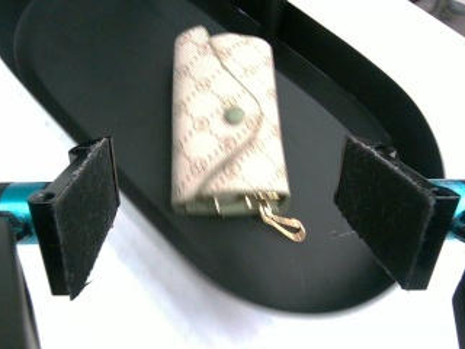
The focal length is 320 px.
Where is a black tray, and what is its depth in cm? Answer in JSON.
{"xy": [85, 48], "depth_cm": 21.5}
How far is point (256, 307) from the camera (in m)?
0.160
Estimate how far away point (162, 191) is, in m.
0.180
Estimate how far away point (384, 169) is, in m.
0.087
